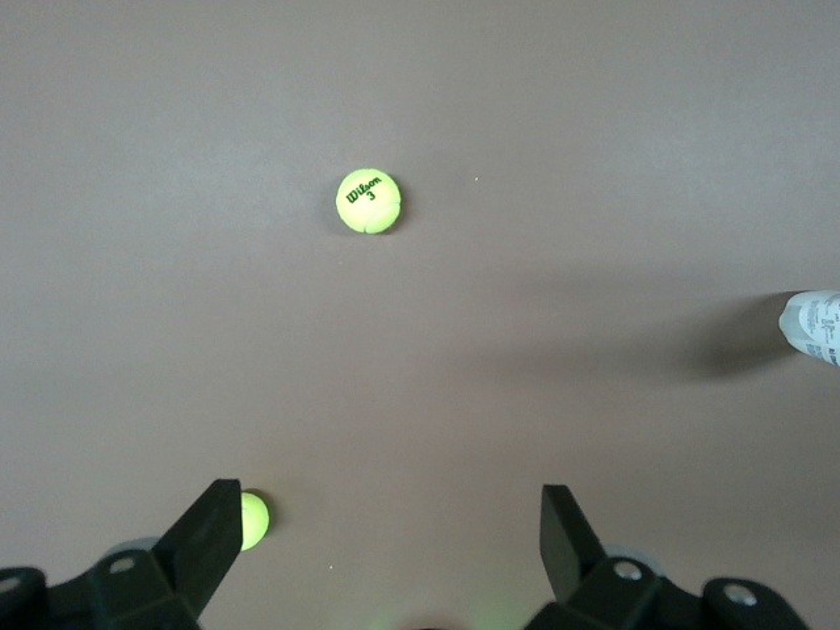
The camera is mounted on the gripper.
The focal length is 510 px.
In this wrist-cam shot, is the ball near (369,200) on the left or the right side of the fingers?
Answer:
left
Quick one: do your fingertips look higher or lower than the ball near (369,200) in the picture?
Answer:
lower
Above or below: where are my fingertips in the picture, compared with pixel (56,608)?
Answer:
above
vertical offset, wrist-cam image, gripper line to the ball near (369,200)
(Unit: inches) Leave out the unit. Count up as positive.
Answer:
6.1
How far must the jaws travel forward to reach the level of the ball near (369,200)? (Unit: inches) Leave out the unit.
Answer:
14.8
